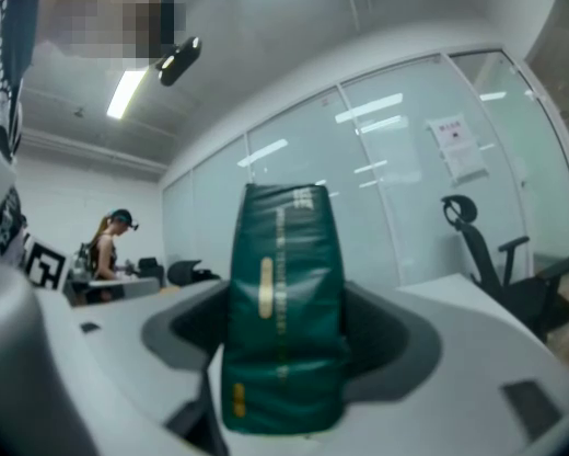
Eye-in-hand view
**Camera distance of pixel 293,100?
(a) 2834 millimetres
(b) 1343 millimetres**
(b)

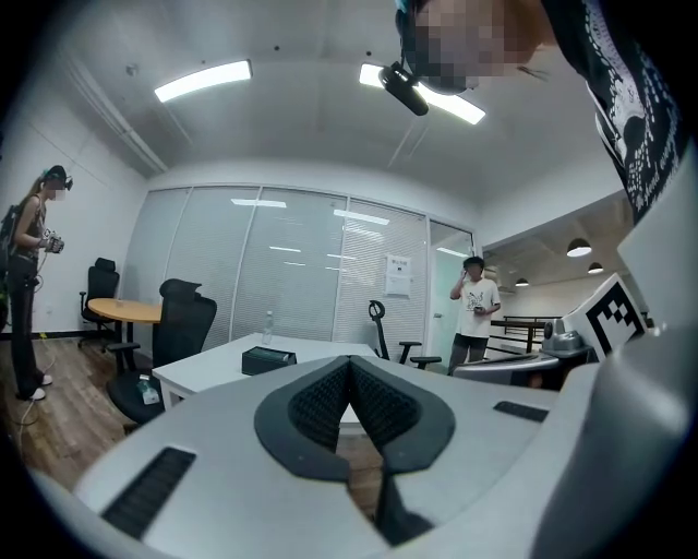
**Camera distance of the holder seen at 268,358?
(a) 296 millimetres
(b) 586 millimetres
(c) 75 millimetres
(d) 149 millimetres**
(b)

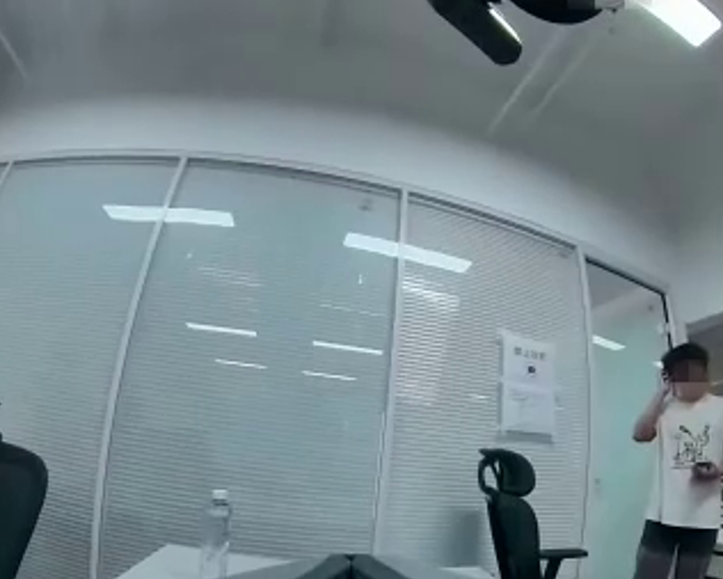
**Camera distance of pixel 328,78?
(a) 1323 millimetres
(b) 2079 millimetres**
(b)

